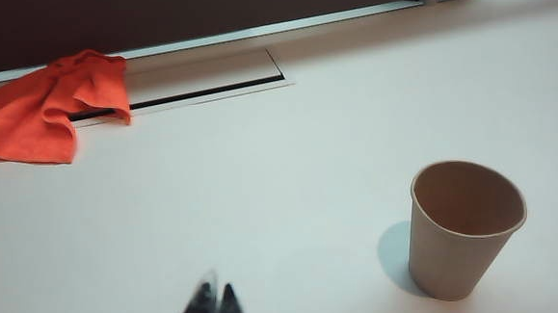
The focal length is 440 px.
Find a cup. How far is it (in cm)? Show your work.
Location: (468, 209)
Endpoints: (411, 275), (492, 170)
Size in the image = √((492 - 411)² + (275 - 170)²) = 133 px
Actual size ≈ 10.5 cm
Distance from the camera = focal length · actual size / size in the image = 440 · 10.5 / 133 = 34.7 cm
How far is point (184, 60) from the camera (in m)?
0.67
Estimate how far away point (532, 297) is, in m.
0.34
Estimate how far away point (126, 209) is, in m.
0.44
